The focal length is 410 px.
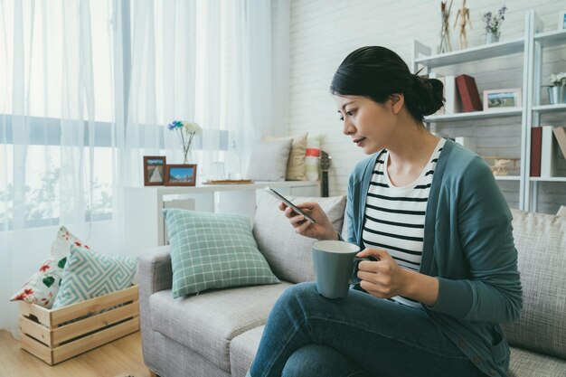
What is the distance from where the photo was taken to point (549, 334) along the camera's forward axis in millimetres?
1107

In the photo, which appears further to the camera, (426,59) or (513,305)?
(426,59)

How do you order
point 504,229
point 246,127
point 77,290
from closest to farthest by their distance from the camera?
point 504,229 → point 77,290 → point 246,127

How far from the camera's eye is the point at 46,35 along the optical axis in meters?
2.23

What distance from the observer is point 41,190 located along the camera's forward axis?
88.7 inches

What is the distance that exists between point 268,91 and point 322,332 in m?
2.97

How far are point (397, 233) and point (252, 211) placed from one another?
2.07 m

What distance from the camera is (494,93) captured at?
243 centimetres

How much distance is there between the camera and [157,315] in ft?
5.08

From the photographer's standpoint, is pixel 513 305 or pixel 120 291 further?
pixel 120 291

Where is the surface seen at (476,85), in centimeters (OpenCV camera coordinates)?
(127, -67, 269)

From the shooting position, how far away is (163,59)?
112 inches

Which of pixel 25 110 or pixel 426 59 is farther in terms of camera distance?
pixel 426 59

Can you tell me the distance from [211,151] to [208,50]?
0.77 meters

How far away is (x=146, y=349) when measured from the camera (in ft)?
5.43

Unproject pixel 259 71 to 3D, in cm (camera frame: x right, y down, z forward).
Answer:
(-20, -100, 353)

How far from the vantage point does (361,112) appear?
0.99m

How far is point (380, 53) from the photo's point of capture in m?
0.95

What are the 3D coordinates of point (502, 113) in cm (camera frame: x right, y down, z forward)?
(128, -44, 239)

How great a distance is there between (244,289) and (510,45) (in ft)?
6.72

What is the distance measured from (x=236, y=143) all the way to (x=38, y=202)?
61.0 inches

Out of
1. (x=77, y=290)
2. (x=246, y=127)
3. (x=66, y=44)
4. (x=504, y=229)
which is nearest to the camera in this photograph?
(x=504, y=229)

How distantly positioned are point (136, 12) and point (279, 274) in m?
1.98
